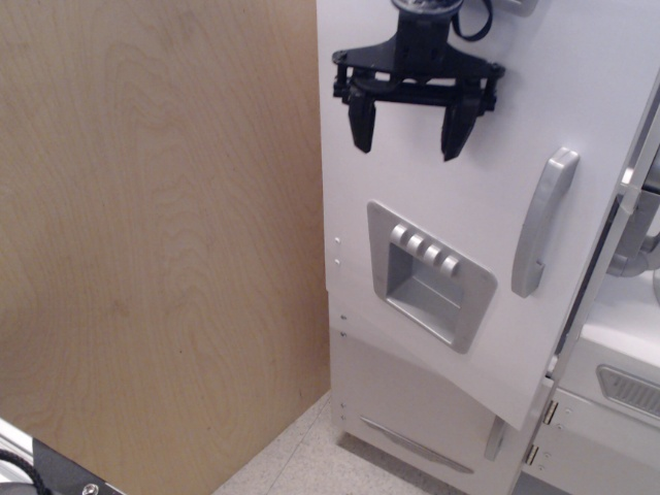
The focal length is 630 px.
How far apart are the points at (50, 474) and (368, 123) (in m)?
0.27
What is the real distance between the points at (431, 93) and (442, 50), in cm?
3.6
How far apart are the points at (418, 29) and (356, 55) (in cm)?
4.7
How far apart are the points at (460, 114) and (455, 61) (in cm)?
3.2
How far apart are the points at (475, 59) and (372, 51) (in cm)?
6.3
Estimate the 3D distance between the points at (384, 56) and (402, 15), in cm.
4.0
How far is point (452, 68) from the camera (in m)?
0.38
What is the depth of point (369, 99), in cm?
39.0
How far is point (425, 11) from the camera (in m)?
0.33
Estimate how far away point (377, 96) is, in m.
0.40
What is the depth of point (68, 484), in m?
0.26
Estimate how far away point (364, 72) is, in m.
0.39
